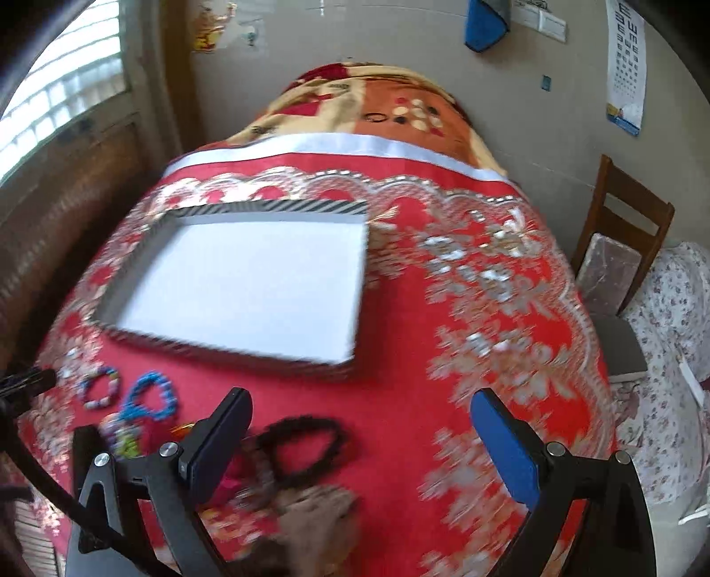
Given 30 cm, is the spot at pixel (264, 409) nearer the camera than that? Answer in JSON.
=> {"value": true}
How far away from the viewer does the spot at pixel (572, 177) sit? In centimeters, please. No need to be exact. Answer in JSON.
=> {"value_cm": 58}
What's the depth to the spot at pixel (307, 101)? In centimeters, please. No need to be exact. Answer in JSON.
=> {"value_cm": 48}
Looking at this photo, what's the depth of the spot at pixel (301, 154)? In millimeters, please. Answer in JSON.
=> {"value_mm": 406}
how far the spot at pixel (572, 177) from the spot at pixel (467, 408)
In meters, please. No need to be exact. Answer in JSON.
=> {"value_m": 0.85}
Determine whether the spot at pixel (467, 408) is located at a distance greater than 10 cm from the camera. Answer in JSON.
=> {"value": true}
